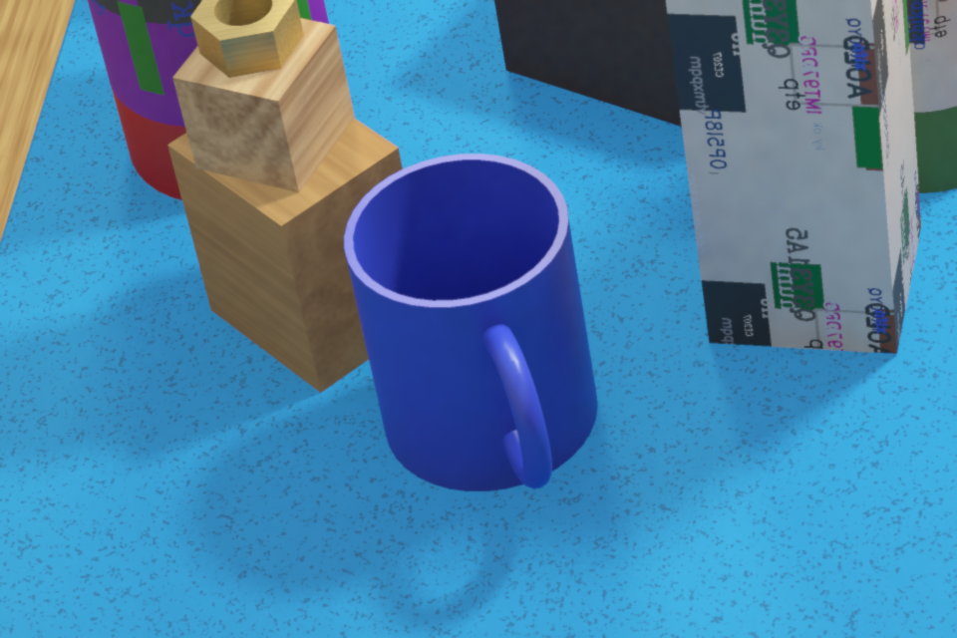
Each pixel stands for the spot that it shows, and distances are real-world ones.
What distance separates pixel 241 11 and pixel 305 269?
0.093 meters

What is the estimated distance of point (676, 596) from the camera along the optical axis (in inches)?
46.10

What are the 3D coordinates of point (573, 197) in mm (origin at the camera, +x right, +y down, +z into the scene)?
(36, -46, 1323)

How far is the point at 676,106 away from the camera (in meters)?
1.337

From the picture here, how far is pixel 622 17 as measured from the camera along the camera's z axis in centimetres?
132.1

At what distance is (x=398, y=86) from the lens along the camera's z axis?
1386 mm

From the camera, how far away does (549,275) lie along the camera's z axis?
3.835 ft

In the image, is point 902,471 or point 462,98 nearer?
point 902,471

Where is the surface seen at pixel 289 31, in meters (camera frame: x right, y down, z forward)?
(-0.065, -0.099, 1.204)

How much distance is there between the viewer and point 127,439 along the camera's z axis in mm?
1262

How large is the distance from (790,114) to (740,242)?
6.4 cm

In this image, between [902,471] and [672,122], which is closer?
[902,471]

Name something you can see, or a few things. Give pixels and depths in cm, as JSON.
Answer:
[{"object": "mug", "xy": [480, 356], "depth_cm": 117.3}]

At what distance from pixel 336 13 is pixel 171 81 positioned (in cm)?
13.6

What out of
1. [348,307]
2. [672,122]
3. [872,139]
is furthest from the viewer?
[672,122]

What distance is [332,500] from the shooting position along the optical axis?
1.225m

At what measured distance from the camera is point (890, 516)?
3.884 feet

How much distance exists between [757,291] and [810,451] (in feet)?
0.203
